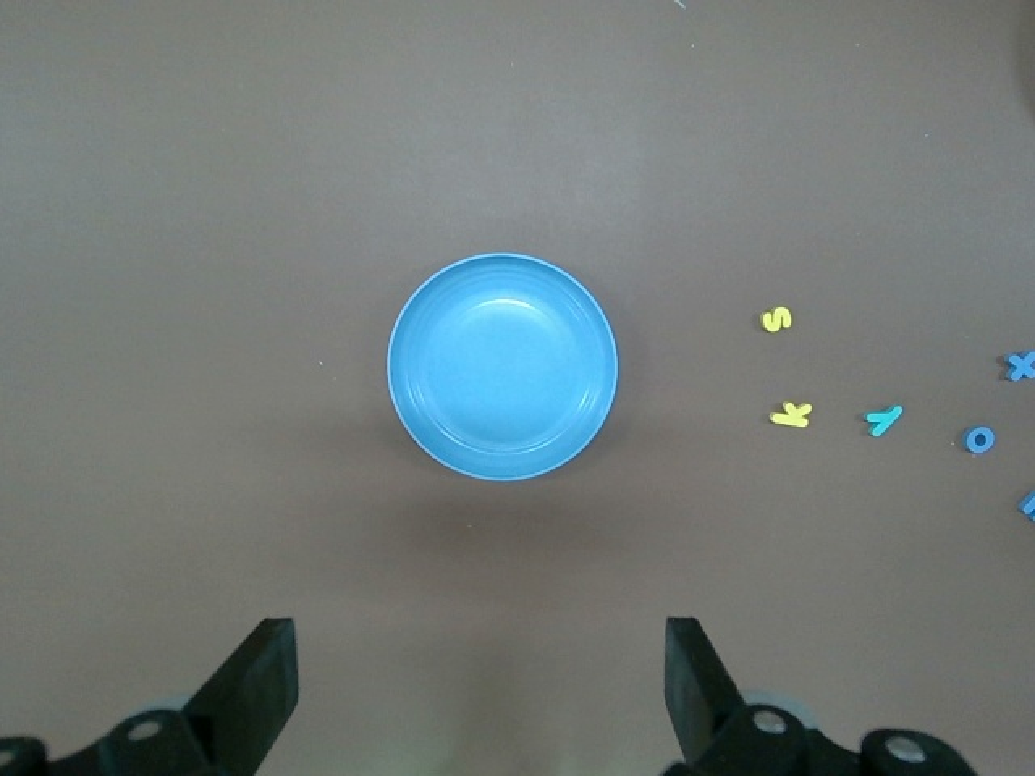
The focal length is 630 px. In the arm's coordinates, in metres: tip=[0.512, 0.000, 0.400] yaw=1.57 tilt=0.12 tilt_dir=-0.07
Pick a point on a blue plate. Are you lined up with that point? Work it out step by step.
Blue plate: pixel (502, 348)
Going straight down, the gripper lands at: (514, 371)
Gap right in the picture ~ -0.011 m
Gap up in the picture ~ 0.020 m
Picture right, in the arm's axes = (cos(yaw), sin(yaw)) = (cos(1.57), sin(1.57)) = (0.001, 1.000)
Picture up, in the arm's axes = (-sin(yaw), cos(yaw)) = (-1.000, 0.001)
Move = gap right * picture right + gap up * picture up = -0.011 * (0.001, 1.000) + 0.020 * (-1.000, 0.001) = (-0.020, -0.011) m
New position = tip + move = (0.512, 0.000) + (-0.020, -0.011) = (0.492, -0.011) m
Length of the move = sqrt((-0.020)**2 + (-0.011)**2) = 0.023 m
Lined up (within 0.02 m)? 0.023 >= 0.02, so no
